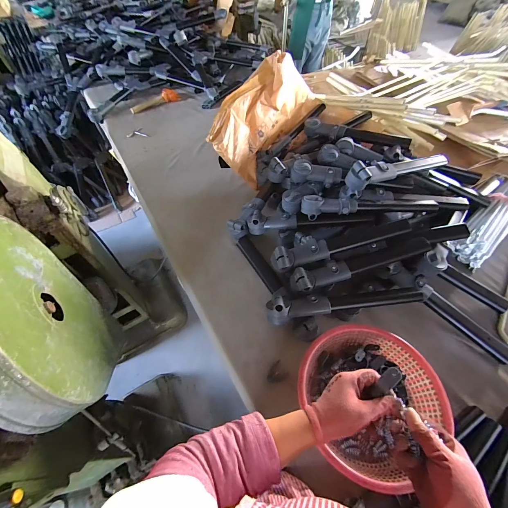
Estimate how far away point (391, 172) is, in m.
0.80
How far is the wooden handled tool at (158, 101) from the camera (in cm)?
152.8
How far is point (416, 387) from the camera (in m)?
0.54
